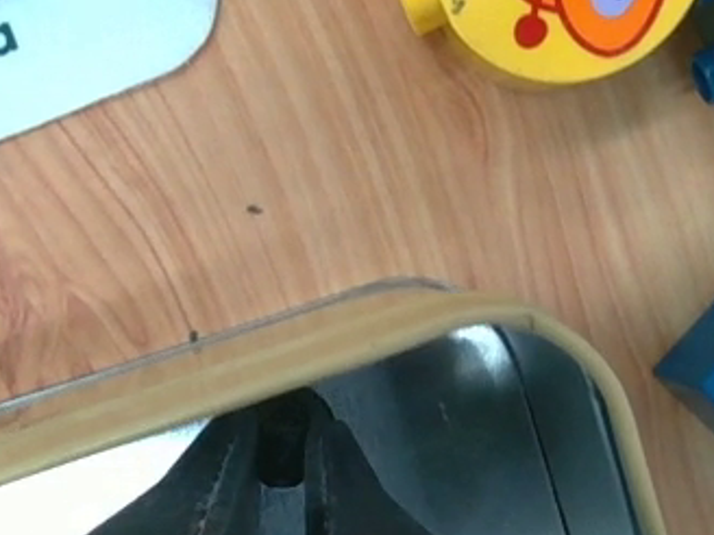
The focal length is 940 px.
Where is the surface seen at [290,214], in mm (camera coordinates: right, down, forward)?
(-12, -9, 165)

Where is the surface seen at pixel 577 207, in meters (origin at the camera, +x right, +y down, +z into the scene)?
(0.040, -0.011, 0.172)

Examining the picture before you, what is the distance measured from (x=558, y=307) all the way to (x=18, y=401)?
98 millimetres

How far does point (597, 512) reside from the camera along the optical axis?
0.161m

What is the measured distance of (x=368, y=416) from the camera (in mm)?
161

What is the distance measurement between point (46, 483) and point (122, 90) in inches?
2.72

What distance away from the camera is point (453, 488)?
0.163 m

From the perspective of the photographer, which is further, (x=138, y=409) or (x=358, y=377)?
(x=358, y=377)

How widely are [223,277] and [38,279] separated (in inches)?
1.26

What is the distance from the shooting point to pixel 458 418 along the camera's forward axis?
162 millimetres

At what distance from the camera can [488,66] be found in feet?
0.469

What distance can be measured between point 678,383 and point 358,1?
0.289ft

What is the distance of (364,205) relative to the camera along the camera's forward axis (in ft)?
0.548

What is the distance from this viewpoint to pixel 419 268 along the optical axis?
0.169m

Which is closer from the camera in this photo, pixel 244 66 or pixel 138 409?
pixel 138 409

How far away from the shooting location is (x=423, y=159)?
168mm

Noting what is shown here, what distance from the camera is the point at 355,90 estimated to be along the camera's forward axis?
166 mm

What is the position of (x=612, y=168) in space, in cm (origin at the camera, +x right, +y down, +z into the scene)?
(4.6, -1.8, 17.3)

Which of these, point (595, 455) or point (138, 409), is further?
point (595, 455)

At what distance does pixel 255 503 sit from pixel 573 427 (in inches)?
2.24
